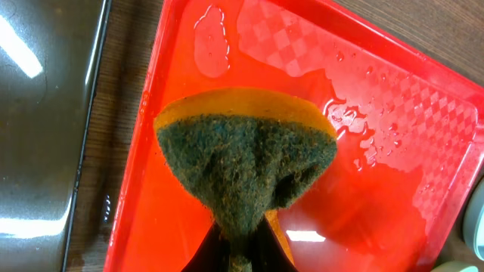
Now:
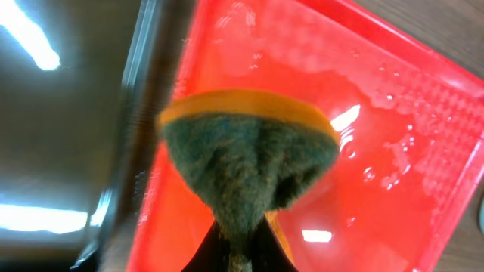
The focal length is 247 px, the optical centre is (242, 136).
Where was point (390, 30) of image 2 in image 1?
[375, 31]
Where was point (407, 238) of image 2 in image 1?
[401, 245]
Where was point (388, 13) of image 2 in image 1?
[373, 13]
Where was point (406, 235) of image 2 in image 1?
[399, 242]
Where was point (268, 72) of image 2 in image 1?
[246, 78]
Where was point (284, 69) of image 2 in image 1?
[264, 75]
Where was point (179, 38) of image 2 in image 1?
[145, 44]
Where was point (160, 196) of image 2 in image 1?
[132, 215]
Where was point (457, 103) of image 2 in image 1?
[447, 106]
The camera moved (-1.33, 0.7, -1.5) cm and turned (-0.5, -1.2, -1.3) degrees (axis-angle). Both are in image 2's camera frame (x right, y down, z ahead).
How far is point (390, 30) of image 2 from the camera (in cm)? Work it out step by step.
Same point in image 1: (375, 31)
Lens distortion: small
With the camera's turn undone = (375, 31) rotated by (0.5, 1.2, 1.3) degrees = (385, 30)
Disparity in x = 385 - 390 = -5 px, too small to triangulate
Depth by eye ≈ 21.5 cm
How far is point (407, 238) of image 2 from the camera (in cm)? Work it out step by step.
Same point in image 1: (401, 245)
Lens distortion: small
With the camera's turn undone = (401, 245) rotated by (0.5, 1.2, 1.3) degrees = (405, 248)
Disparity in y = 248 - 238 = 10 px
Pixels from centre = 248 - 136 = 112 px
Depth = (focal length × move down - pixels from centre × move ahead) / disparity = (247 × 0.7 - 112 × (-1.5)) / 10 = (172.9 - (-168)) / 10 = 340.9 / 10 = 34.1 cm
